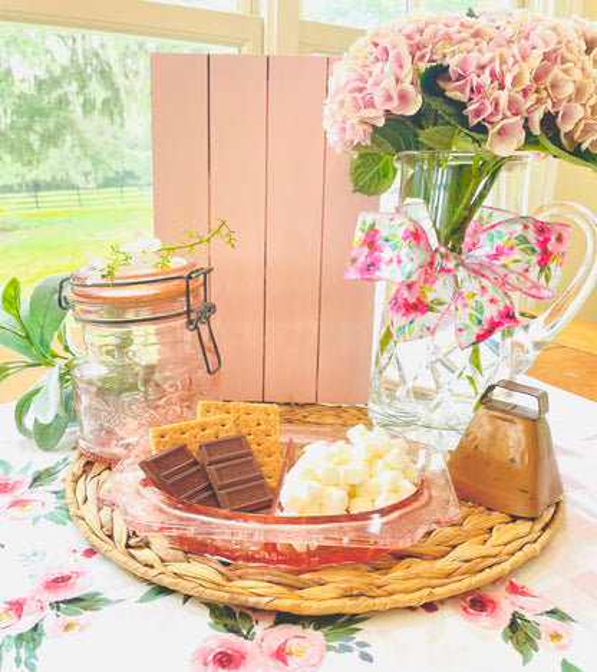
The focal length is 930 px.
For the woven seagrass charger at (320, 586) and the pink wood plank at (238, 216), whose distance to the camera is larger?
Answer: The pink wood plank
Which one is less deep in the scene, the floral ribbon bow at (454, 273) or the pink depression glass dish at (287, 529)?
Answer: The pink depression glass dish
What depth does the camera see the jar clamp lid at (147, 292) at?
Answer: Approx. 71.0 cm
